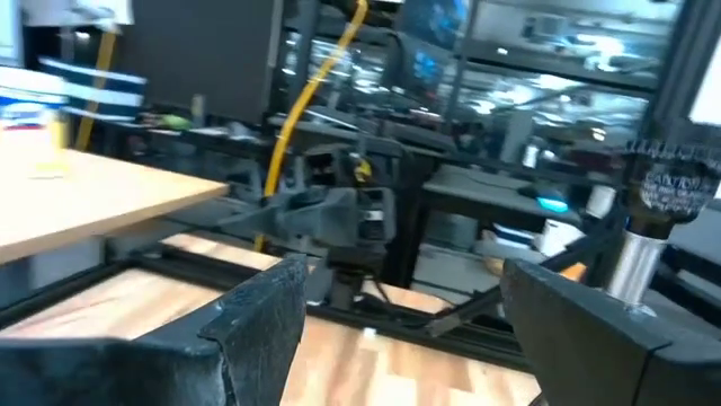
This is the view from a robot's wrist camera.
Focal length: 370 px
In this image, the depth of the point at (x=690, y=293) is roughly 86.0 cm.
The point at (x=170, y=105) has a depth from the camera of 237.6 cm.
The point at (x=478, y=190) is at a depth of 80.9 cm.
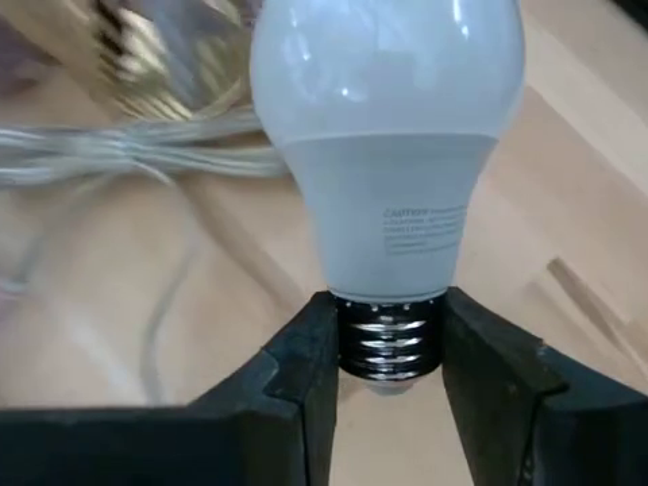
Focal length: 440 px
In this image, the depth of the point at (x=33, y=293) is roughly 19.1 cm.
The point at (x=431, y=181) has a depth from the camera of 8.5 cm.
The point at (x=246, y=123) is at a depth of 17.1 cm.
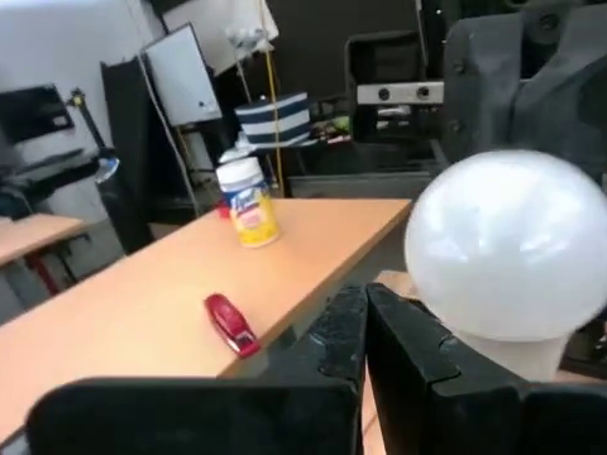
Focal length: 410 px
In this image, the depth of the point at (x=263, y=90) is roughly 281.6 cm.
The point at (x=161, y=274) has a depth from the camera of 103.0 cm.
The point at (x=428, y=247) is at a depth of 11.5 cm.
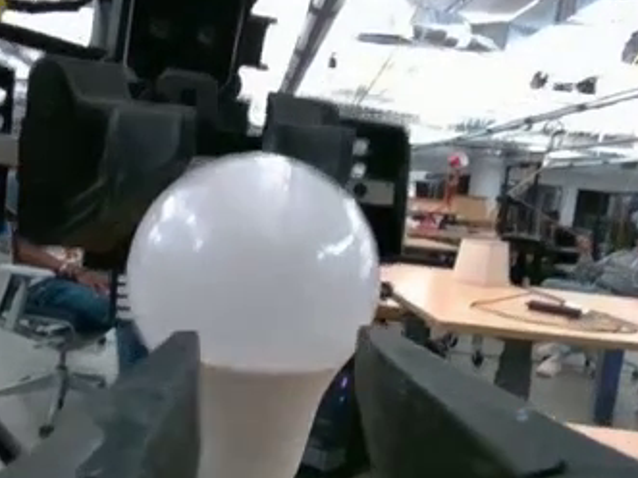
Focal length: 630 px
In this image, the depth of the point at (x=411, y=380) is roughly 8.5 cm.
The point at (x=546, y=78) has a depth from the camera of 490.9 cm.
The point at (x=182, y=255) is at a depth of 15.0 cm.
